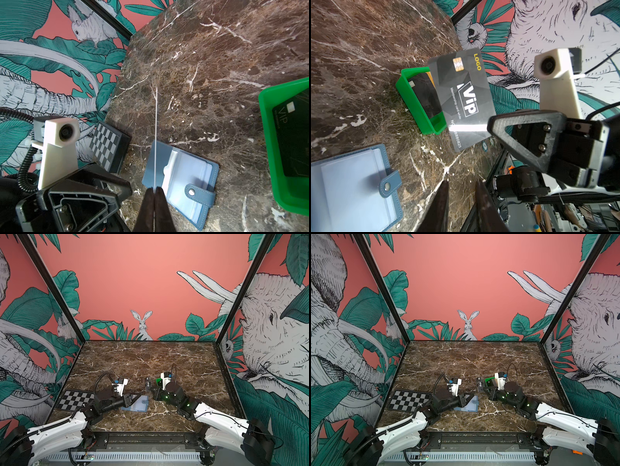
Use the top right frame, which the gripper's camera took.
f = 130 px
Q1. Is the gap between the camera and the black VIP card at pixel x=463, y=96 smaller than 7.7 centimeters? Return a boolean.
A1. False

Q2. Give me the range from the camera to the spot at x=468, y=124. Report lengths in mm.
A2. The distance from the camera to the spot at x=468, y=124 is 132 millimeters.

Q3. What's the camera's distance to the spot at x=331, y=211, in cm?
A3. The spot at x=331, y=211 sits 13.2 centimeters from the camera.

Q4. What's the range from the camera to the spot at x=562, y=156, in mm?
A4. The camera sees the spot at x=562, y=156 at a depth of 147 millimeters.

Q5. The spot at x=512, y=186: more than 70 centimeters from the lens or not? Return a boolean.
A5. False

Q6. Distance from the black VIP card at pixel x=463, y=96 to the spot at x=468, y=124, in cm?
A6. From the spot at x=468, y=124 to the black VIP card at pixel x=463, y=96 it is 2.6 centimeters.

